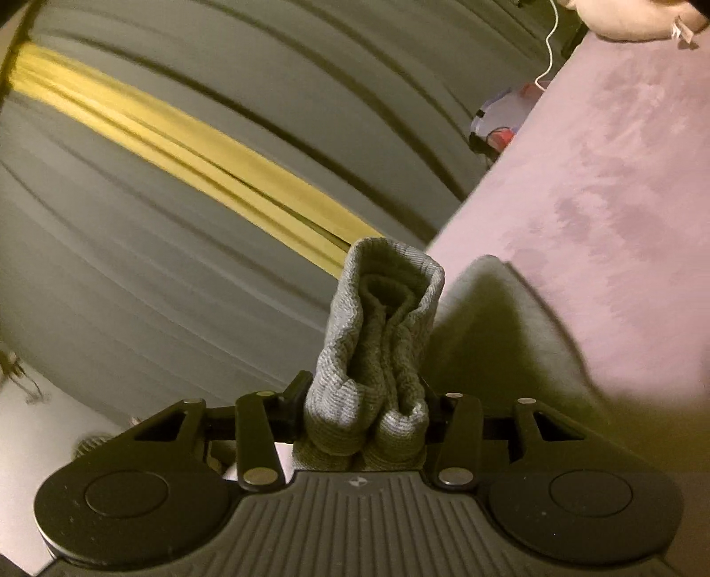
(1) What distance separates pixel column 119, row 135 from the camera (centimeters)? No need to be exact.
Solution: About 82 cm.
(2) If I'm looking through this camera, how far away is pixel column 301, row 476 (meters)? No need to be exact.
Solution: About 0.06 m.
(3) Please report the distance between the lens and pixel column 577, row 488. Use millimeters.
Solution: About 45 mm.
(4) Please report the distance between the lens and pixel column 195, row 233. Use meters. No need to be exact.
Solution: About 1.04 m.
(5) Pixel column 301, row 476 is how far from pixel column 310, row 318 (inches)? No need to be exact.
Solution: About 47 in.
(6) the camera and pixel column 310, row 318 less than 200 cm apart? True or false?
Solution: True.
